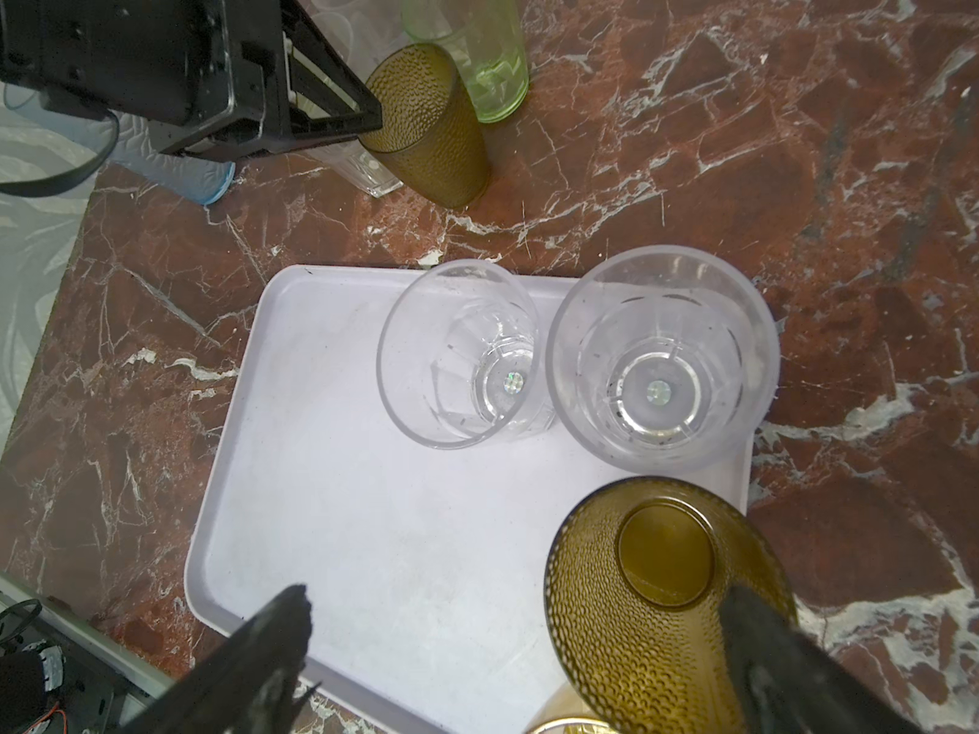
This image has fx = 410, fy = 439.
Keeping the gripper fixed, to line up with it the tray @ (x=413, y=533) would have to be pushed in this view to the right.
Along the image's vertical axis, the adjacent light green tumbler @ (x=495, y=74) is displaced from the tray @ (x=413, y=533) in this direction: up.
